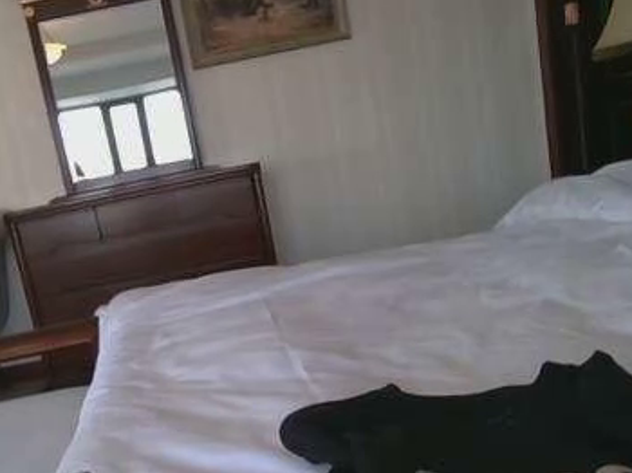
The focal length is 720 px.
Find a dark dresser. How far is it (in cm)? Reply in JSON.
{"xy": [91, 246], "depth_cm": 316.8}
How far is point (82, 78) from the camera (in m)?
3.445
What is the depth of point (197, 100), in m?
3.535
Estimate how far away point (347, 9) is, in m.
3.489
